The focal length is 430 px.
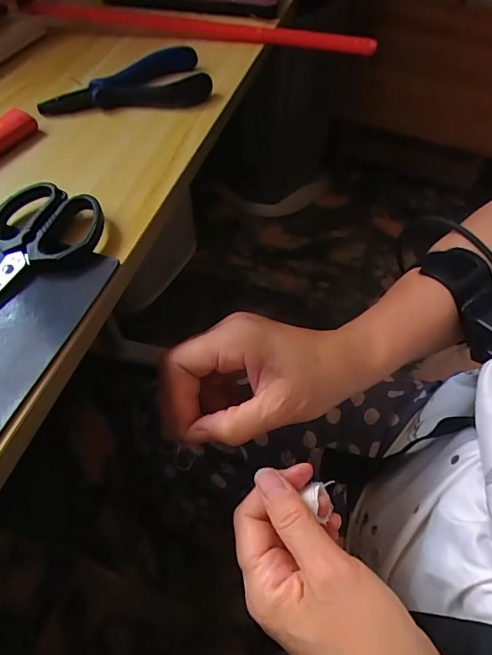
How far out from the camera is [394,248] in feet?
4.412

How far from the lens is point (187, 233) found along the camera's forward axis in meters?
1.437

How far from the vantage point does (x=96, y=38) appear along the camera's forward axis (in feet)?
1.222

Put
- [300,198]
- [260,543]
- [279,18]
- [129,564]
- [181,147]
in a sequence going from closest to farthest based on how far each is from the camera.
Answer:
[260,543] → [181,147] → [279,18] → [129,564] → [300,198]

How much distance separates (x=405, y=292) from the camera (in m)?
0.310

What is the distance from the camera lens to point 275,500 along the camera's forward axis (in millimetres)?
231

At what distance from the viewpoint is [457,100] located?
120.0 cm

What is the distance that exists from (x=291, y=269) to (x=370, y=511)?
1019 millimetres

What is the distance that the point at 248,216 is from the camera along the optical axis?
148.0 centimetres

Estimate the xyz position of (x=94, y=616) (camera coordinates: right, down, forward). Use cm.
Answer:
(-29.8, 56.7, 83.4)

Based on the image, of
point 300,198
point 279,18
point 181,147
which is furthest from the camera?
point 300,198

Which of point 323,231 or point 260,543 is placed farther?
point 323,231

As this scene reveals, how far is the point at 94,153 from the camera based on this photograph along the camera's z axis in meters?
0.282

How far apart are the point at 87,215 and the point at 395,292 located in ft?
0.716

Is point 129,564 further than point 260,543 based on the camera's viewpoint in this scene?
Yes

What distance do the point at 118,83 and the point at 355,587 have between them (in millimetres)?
350

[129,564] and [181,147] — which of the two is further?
[129,564]

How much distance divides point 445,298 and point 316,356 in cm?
11.3

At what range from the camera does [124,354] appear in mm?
1131

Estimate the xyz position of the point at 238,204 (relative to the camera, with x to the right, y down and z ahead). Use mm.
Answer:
(-27, -439, 1511)

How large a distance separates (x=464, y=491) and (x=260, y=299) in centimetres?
99.2

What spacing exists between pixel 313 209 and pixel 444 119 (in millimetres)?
466

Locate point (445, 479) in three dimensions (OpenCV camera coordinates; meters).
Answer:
(0.144, 0.110, 0.308)
